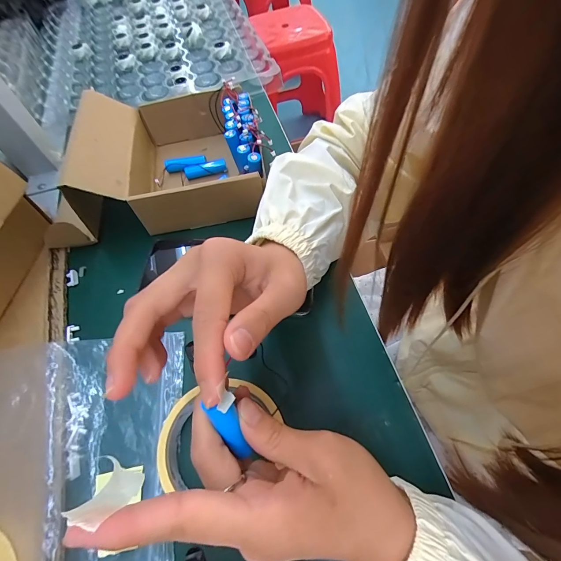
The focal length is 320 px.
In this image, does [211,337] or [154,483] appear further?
[154,483]

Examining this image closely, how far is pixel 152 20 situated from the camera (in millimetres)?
609

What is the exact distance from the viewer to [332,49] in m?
1.115

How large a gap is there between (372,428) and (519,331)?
0.124 m

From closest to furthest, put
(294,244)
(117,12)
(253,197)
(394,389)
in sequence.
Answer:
1. (294,244)
2. (394,389)
3. (253,197)
4. (117,12)

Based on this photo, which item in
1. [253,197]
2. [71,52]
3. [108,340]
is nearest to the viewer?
[108,340]

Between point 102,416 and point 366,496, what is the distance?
0.220 meters

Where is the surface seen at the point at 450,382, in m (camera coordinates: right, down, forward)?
(0.201, 0.120, 0.377)

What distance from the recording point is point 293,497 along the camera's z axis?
141mm

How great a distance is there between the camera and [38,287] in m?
0.320

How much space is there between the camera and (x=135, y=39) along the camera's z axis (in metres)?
0.581

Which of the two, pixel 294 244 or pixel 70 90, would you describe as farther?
pixel 70 90

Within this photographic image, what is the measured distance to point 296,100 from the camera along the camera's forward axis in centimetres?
145.1

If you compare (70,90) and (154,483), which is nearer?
(154,483)

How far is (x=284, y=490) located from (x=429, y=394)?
1.022 feet

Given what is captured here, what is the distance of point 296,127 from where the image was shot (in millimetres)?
1607

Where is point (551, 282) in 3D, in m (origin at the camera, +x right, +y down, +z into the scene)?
(0.173, 0.001, 0.205)

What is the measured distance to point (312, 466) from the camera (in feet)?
0.503

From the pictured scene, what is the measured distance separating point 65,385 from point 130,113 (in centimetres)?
31.5

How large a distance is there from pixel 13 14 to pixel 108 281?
29.77 inches

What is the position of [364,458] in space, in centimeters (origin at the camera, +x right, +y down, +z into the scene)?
(4.3, 9.1, 16.3)

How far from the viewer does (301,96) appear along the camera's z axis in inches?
56.53

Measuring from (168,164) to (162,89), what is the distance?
192mm
